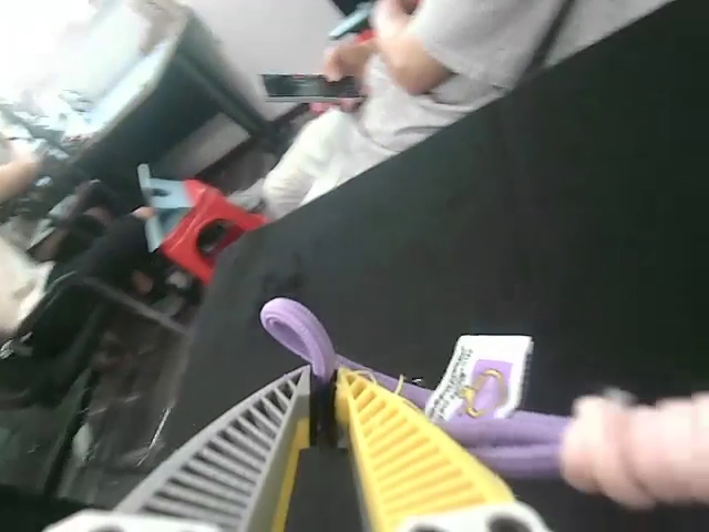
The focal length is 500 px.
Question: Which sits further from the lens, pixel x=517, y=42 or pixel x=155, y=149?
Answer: pixel x=155, y=149

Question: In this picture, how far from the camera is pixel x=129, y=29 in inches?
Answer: 97.3

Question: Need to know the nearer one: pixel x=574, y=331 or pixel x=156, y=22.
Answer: pixel x=574, y=331

